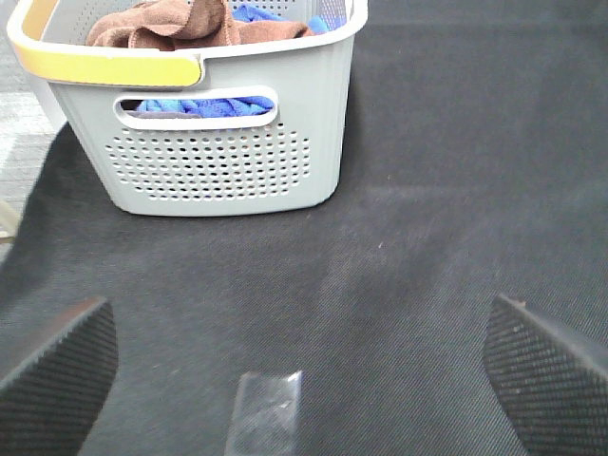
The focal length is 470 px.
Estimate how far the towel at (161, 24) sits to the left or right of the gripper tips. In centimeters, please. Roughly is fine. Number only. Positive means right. -13
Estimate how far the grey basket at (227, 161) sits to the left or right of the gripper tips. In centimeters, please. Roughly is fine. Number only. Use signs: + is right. -6
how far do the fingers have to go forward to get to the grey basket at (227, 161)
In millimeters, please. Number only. 294
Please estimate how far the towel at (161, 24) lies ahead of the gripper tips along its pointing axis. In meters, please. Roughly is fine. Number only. 0.38
